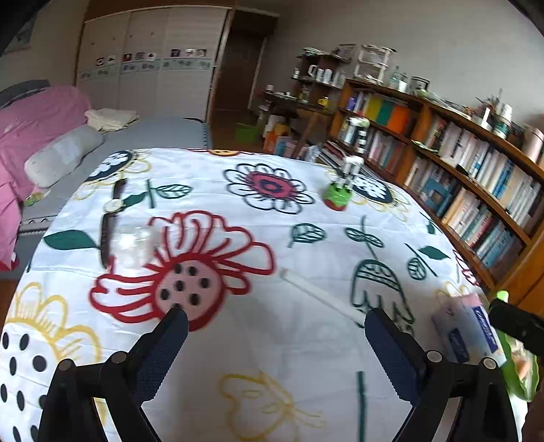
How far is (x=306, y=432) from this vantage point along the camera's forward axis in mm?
113

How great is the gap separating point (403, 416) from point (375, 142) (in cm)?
152.7

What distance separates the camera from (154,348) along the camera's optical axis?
70 millimetres

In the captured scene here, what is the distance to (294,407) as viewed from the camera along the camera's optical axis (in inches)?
5.13

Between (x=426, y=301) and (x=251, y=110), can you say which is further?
(x=251, y=110)

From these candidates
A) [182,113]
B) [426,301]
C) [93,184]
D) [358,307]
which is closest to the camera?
[358,307]

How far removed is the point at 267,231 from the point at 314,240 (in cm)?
6.4

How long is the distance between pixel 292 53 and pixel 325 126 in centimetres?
208.8

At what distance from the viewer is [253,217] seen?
0.303m

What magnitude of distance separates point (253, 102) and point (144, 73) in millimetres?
2466

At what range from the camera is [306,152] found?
192.8cm

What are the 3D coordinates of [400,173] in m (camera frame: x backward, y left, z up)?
(-1.094, -0.714, 0.284)

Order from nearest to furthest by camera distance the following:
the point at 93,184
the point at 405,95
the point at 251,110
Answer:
the point at 93,184 < the point at 405,95 < the point at 251,110

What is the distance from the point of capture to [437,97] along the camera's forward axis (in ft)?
2.737

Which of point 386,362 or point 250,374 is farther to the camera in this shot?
point 250,374

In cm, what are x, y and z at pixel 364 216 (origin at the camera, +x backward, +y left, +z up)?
(-38.2, -16.5, 1.0)

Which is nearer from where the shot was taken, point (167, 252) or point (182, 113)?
point (167, 252)

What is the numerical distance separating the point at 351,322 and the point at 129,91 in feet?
12.425

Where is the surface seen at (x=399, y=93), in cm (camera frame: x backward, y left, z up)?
(-101.8, -73.1, 77.5)

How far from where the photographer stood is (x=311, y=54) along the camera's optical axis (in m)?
1.938

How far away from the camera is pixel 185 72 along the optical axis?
2597 mm

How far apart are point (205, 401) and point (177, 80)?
11.892ft

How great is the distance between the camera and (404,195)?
1.789 feet
